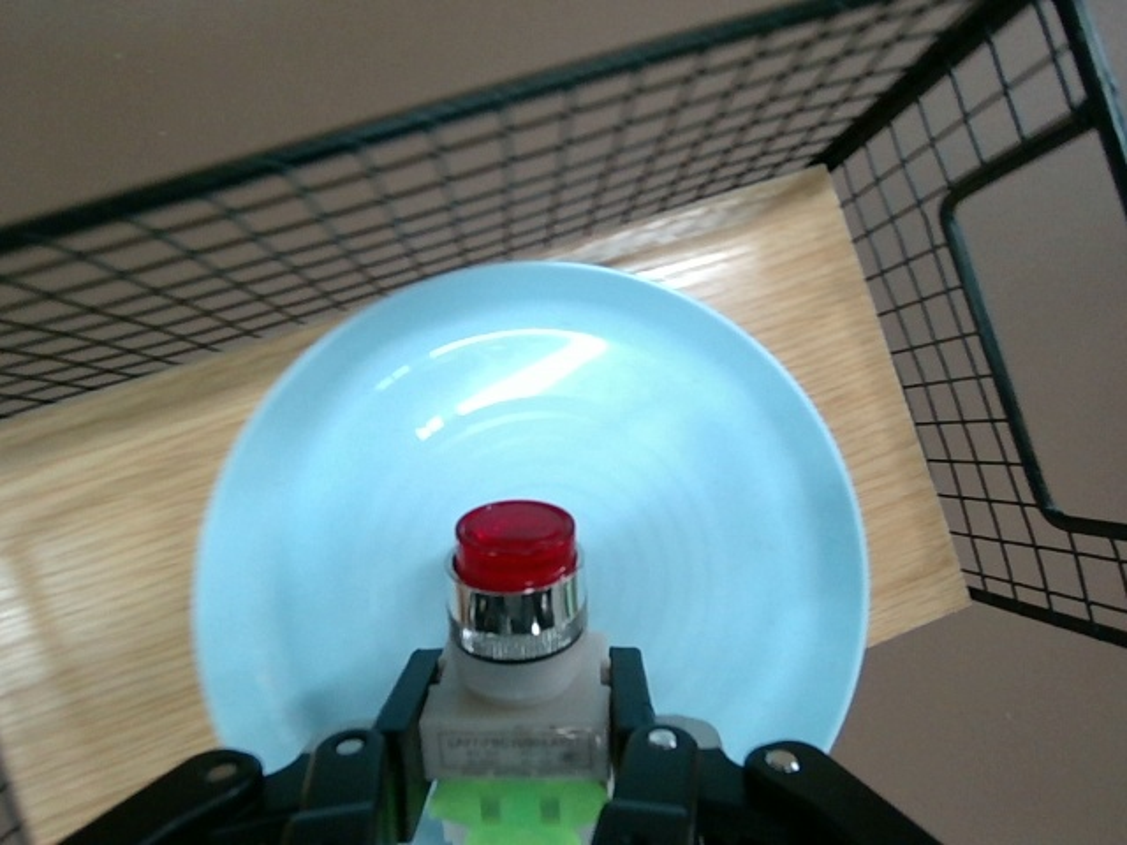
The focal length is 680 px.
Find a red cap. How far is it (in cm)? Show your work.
Location: (515, 544)
Opposite edges: (458, 546), (574, 546)
Span in pixels = 574 - 458 = 116 px
Actual span: about 2.1 cm
Depth = focal length * actual span / span in pixels = 680 * 2.1 / 116 = 12.3 cm
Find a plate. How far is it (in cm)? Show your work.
Location: (581, 388)
Opposite edges: (205, 521), (857, 504)
Span in pixels = sqrt((857 - 205)^2 + (521 - 504)^2) = 652 px
Actual span: about 18.2 cm
Depth = focal length * actual span / span in pixels = 680 * 18.2 / 652 = 19.0 cm
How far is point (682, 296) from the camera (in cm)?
20.1
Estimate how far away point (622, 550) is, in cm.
21.1
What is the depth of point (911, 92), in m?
0.181
